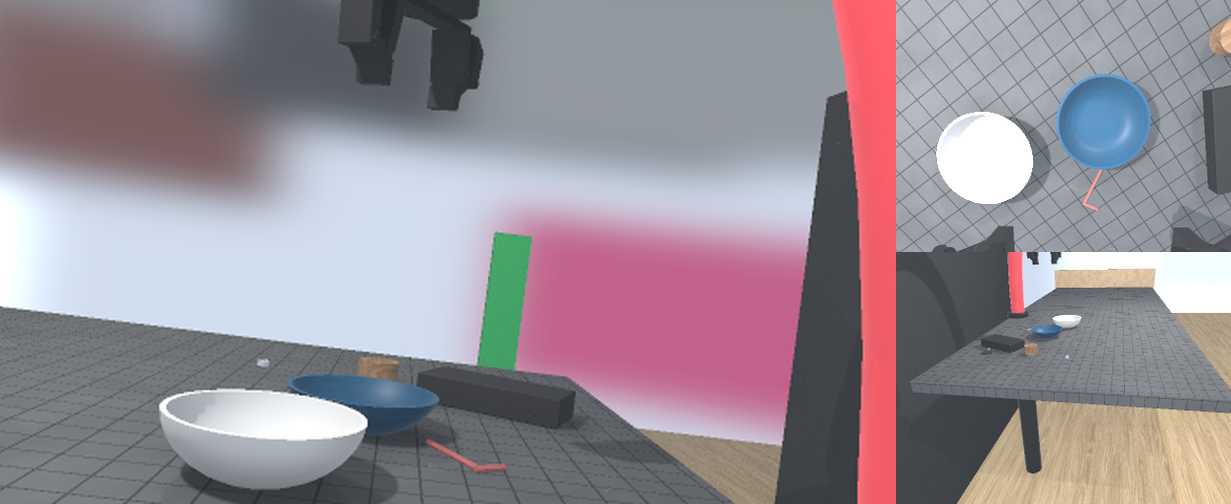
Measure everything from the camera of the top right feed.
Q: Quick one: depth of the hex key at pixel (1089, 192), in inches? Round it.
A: 13 inches
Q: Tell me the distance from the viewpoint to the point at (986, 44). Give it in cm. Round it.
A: 32 centimetres
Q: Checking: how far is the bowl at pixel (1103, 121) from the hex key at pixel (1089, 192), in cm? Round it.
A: 9 centimetres
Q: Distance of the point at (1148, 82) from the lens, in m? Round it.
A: 0.32 metres
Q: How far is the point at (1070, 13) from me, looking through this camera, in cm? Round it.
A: 31 centimetres
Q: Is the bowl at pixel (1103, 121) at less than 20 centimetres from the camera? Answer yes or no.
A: no
